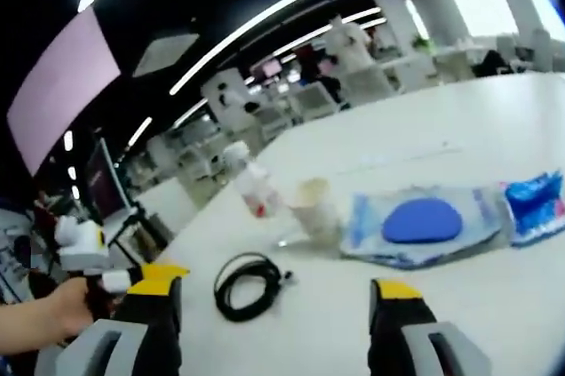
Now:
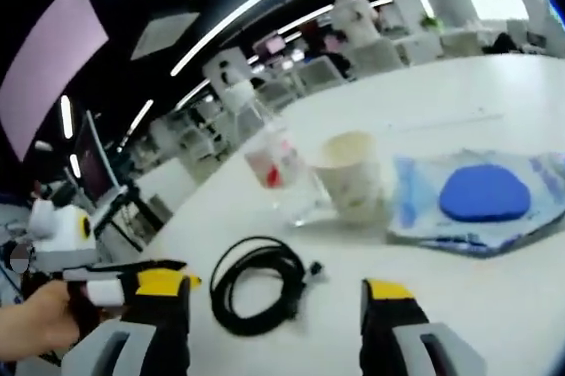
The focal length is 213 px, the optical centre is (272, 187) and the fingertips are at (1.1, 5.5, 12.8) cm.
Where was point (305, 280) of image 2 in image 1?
[280, 283]
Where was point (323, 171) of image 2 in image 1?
[293, 209]
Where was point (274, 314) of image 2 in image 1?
[259, 305]
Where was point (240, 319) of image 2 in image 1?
[235, 310]
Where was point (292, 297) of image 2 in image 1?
[271, 294]
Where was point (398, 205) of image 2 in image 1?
[350, 231]
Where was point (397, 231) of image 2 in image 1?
[346, 250]
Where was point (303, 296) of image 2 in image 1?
[279, 293]
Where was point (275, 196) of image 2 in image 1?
[263, 223]
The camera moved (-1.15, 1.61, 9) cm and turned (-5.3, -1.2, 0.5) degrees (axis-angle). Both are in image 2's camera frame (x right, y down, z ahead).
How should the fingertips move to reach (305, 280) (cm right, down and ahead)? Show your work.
Match in image 1: (280, 283)
Lens distortion: too large to triangulate
Depth by eye ≈ 17.4 cm
Right of the camera ≈ 2.9 cm
Down from the camera ≈ 8.3 cm
From the fingertips = (right, down, depth) - fingertips = (2.9, 8.3, 17.4) - (1.1, 5.5, 12.8) = (1.8, 2.8, 4.6) cm
Between the fingers? no
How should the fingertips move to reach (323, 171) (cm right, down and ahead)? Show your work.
Match in image 1: (293, 209)
Lens distortion: small
Without the rotation = (293, 209) rotated by (5.3, 1.2, -0.5) degrees = (298, 189)
Disparity in x = 298 - 323 = -25 px
Pixels from centre = 298 - 272 = 26 px
Depth = (focal length · move right - pixels from centre · move ahead) / disparity = (213 · (-1.15) - 26 · 9) / (-25) = (-244.95 - 234) / (-25) = -478.95 / (-25) = 19.2 cm
Right of the camera = (x - centre x) · depth / focal length = (323 - 272) · 19.2 / 213 = 4.6 cm
Down from the camera = (y - centre y) · depth / focal length = (171 - 187) · 19.2 / 213 = -1.4 cm
From the fingertips = (right, down, depth) - fingertips = (4.6, -1.4, 19.2) - (1.1, 5.5, 12.8) = (3.5, -6.9, 6.4) cm
Between the fingers? no
